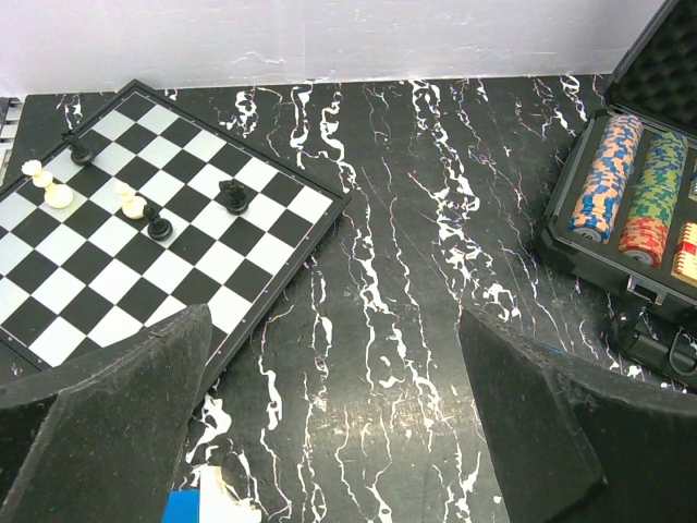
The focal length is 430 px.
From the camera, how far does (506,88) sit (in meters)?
0.584

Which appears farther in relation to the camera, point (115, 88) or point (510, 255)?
point (115, 88)

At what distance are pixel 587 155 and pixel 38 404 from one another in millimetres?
537

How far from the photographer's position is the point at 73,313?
1.287ft

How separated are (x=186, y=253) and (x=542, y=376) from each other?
390mm

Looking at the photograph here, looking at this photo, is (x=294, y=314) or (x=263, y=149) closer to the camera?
(x=294, y=314)

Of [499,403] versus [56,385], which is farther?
[499,403]

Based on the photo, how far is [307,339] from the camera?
0.415 metres

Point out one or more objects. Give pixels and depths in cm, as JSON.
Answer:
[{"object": "case", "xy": [588, 251], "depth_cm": 41.5}, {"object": "black-and-white chessboard", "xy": [164, 229], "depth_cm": 42.4}, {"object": "small blue-white block", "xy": [208, 505], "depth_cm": 32.1}]

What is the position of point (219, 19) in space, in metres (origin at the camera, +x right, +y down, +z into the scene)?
(-0.138, -0.281, 0.482)

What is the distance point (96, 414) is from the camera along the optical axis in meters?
0.080

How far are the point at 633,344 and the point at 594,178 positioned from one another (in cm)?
17.4

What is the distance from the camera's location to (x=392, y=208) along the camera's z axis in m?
0.487

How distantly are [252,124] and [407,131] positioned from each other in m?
0.196

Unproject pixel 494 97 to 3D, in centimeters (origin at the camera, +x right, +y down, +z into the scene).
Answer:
(21.0, -22.7, 57.5)

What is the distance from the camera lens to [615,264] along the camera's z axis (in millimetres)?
410

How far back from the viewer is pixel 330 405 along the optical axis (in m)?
0.389

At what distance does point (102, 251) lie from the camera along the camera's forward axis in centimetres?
42.1
